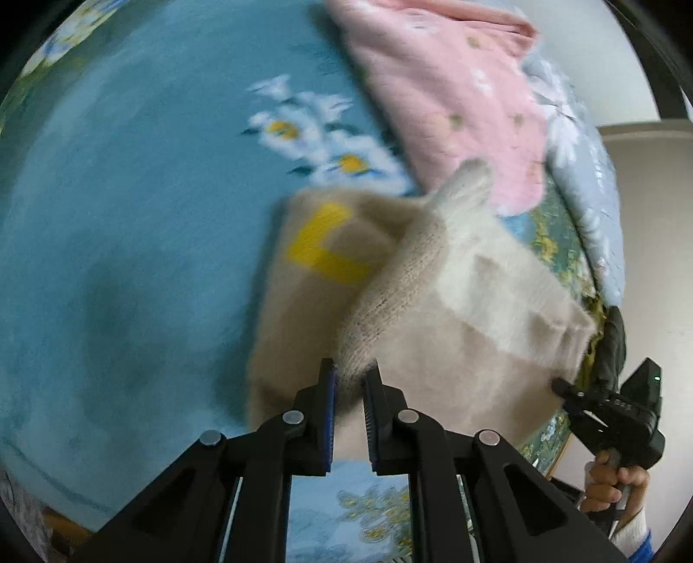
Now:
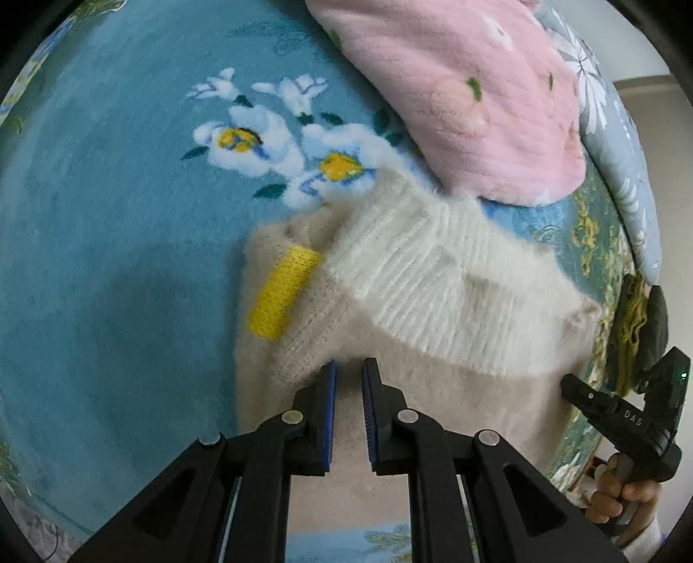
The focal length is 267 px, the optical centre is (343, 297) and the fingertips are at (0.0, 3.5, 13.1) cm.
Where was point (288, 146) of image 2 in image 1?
[318, 143]
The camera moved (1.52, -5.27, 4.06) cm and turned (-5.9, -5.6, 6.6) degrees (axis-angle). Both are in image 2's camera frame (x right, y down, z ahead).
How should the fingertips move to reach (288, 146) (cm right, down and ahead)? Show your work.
In image 1: (318, 143)
Lens distortion: too large to triangulate
Estimated depth: about 14.0 cm
Right of the camera: about -3.3 cm
Down from the camera: about -9.1 cm
From the fingertips = (right, down, depth) - fingertips = (-3.3, -9.1, 14.0) - (0.0, 3.5, 13.1) = (-3.3, -12.6, 0.9) cm
Would closing now pinch that exact spot? no
